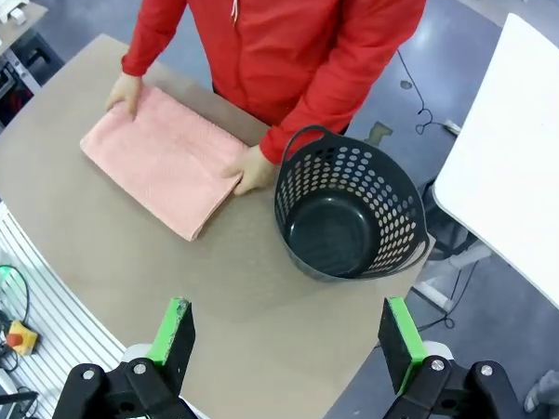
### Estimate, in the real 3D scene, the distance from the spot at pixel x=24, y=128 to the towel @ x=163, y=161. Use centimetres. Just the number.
53.3

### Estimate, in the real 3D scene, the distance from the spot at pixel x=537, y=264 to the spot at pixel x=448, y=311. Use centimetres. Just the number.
89.7

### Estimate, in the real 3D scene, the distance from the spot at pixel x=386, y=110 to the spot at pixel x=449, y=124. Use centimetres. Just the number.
43.0

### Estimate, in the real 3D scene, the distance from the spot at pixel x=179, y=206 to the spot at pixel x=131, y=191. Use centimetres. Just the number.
12.7

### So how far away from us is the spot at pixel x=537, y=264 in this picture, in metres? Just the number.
0.707

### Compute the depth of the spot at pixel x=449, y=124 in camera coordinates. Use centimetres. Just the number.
189.0

